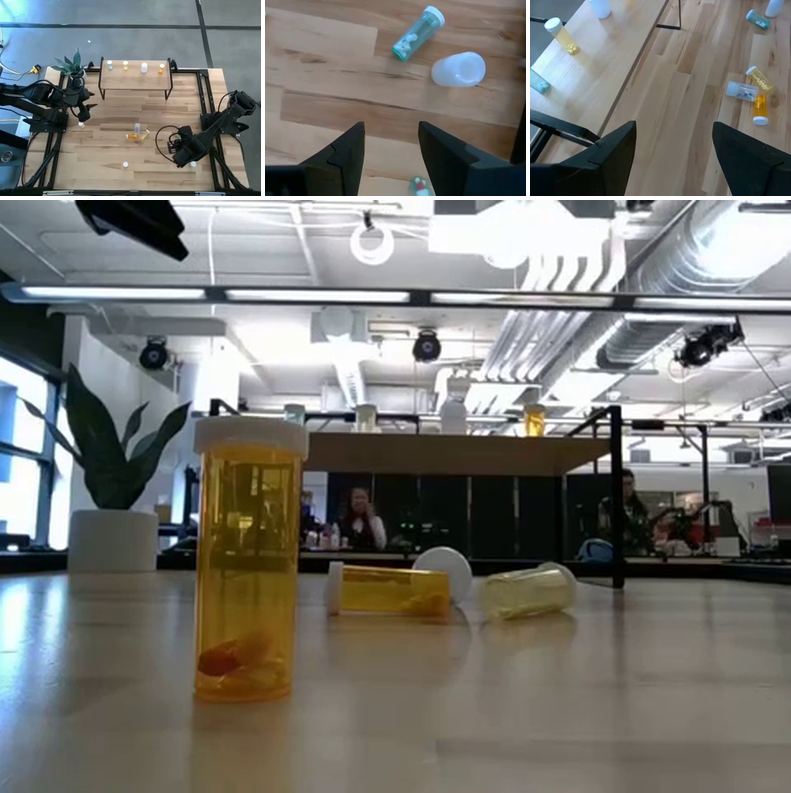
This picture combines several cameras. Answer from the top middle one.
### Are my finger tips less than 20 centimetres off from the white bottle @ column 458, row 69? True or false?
true

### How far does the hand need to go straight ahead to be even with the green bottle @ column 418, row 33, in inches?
4.7 inches

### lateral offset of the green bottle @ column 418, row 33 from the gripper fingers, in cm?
3.5 centimetres right

